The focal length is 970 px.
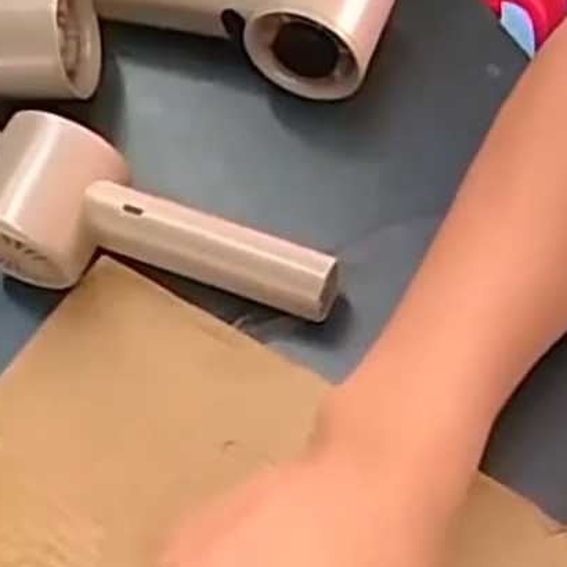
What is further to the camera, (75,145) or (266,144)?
(266,144)

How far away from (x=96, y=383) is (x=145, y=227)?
0.068 metres

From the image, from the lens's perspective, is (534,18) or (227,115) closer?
(227,115)

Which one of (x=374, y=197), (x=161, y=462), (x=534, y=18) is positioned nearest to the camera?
(x=161, y=462)

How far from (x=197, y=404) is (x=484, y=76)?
209 mm

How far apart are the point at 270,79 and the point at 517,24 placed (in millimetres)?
598

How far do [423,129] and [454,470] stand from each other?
0.633 ft

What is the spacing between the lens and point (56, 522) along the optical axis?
0.388m

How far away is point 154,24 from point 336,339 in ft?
0.621

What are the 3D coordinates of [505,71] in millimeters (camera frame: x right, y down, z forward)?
(107, -102, 461)

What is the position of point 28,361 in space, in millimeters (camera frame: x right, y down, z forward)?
(-107, 33, 417)

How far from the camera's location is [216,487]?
390 mm

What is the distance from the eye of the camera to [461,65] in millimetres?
468

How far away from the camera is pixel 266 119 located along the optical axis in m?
0.482

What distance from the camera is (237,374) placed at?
0.401 metres

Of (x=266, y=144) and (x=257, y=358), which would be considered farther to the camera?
(x=266, y=144)

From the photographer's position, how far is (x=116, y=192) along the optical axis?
1.355 feet

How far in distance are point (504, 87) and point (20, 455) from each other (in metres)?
0.273

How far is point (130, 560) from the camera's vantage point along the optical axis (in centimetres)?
38.0

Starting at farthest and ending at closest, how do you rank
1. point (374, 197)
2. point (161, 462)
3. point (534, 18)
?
point (534, 18), point (374, 197), point (161, 462)

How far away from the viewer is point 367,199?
44.9 cm

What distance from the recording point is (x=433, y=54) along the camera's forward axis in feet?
1.554

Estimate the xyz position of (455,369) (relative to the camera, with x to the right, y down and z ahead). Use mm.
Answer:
(59, 29, 328)
